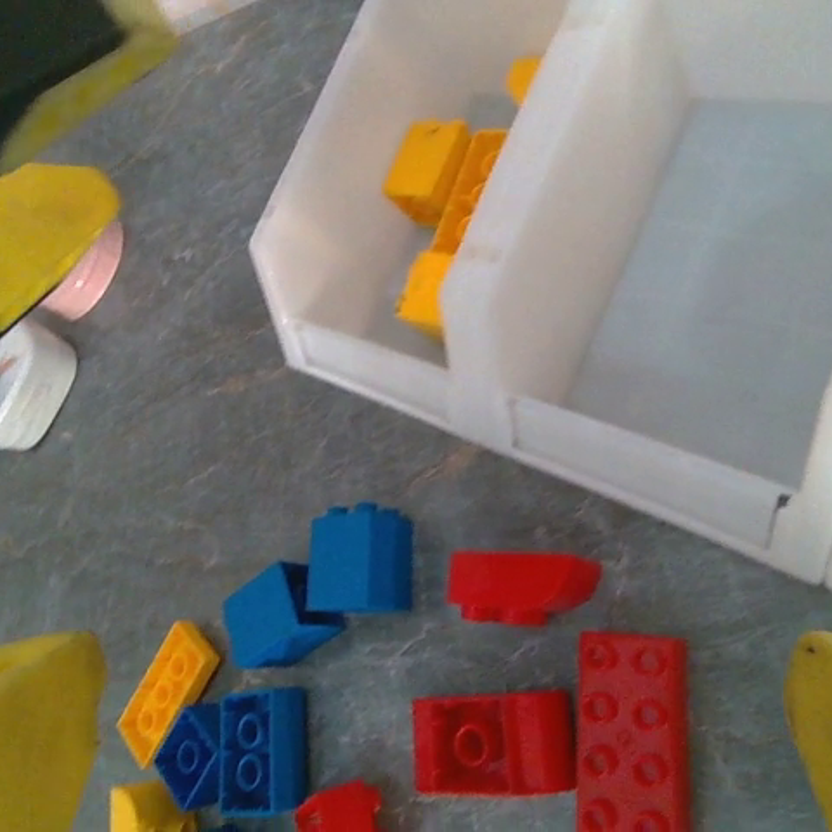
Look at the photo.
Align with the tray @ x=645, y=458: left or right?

right

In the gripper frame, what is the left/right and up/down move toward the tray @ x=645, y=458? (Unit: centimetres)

right 6.2 cm; down 3.3 cm

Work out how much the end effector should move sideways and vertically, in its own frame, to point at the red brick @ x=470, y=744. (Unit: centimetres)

right 0.9 cm; down 14.0 cm

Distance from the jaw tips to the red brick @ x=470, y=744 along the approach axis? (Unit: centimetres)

9.6 cm

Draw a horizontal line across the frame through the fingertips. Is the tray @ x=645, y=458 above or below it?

above

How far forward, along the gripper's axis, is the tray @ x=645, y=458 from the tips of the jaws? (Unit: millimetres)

114 mm

